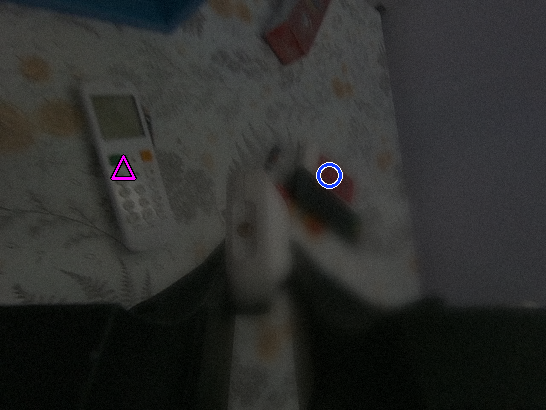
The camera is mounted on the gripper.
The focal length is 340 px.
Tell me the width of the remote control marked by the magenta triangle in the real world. 0.046 meters.
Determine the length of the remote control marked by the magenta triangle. 0.140 meters.
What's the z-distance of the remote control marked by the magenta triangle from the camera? 0.269 meters.
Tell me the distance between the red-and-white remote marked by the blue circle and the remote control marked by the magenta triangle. 0.305 meters.
